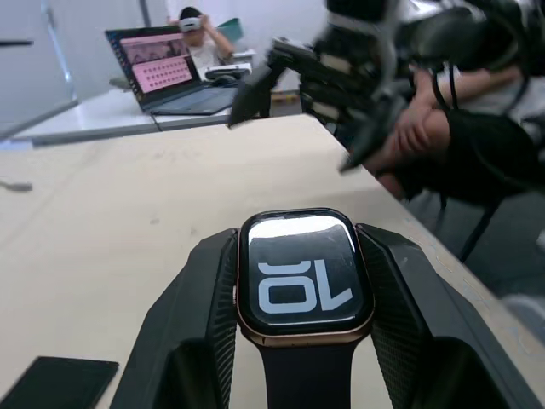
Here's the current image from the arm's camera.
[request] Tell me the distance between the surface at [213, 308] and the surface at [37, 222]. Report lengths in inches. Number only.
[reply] 15.8
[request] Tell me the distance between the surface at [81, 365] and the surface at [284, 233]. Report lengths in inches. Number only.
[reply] 7.1
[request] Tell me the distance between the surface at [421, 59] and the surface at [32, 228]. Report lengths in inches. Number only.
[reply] 16.3
